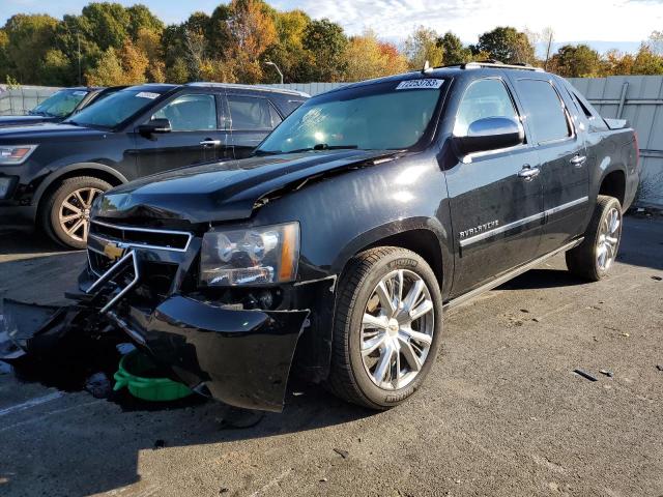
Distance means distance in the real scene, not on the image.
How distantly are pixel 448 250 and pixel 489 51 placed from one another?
6430cm

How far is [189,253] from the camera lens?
2.33 metres

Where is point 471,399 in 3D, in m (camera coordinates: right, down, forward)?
(0.79, 0.85, 2.94)

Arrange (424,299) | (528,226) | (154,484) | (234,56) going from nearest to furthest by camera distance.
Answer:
(154,484), (424,299), (528,226), (234,56)

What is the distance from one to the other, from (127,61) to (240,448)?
7003cm

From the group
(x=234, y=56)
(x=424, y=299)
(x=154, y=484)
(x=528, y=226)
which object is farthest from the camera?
(x=234, y=56)

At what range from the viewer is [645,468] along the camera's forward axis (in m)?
2.35

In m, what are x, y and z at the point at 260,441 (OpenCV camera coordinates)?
(-0.35, 0.95, 2.56)

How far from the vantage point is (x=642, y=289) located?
4.89m

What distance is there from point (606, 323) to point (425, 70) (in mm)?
2380

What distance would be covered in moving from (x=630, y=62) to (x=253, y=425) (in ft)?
151

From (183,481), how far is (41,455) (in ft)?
2.38

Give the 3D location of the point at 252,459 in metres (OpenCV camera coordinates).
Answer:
(-0.37, 0.98, 2.42)

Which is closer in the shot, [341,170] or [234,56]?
[341,170]

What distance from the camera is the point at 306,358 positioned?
7.92 feet

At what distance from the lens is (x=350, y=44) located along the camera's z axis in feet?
164

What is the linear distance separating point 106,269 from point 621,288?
4.46 metres

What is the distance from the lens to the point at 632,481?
2.26 meters

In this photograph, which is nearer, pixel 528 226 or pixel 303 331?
pixel 303 331

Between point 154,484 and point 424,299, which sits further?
point 424,299

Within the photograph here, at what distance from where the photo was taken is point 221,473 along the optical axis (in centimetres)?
232

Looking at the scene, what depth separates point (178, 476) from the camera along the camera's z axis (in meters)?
2.29

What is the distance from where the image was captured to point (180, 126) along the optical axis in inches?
251
